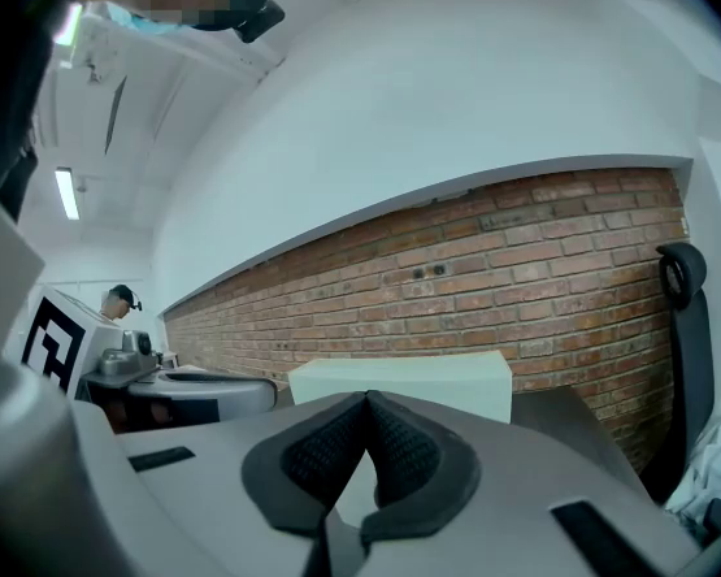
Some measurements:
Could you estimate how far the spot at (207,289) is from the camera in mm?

1475

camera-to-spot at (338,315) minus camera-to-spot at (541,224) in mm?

360

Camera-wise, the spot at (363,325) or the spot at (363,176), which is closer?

spot at (363,176)

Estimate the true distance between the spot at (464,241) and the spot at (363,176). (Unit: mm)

385

